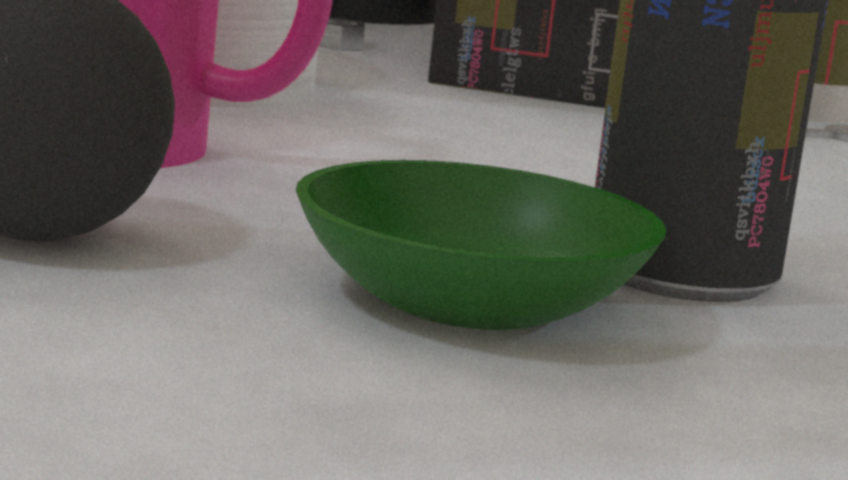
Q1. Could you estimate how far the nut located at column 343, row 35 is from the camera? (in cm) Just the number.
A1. 80.0

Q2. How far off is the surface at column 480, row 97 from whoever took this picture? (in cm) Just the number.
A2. 73.8

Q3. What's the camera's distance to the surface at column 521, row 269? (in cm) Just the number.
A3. 43.2

